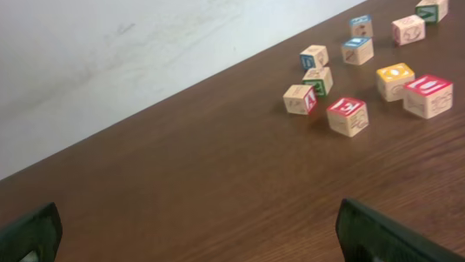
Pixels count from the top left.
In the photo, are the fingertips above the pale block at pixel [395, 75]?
No.

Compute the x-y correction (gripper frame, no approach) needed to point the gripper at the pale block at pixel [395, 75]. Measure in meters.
To line the gripper up with the pale block at pixel [395, 75] in its own frame, it should move 0.228 meters to the right and 0.029 meters down.

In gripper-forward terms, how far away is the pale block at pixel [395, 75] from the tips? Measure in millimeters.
244 millimeters more.

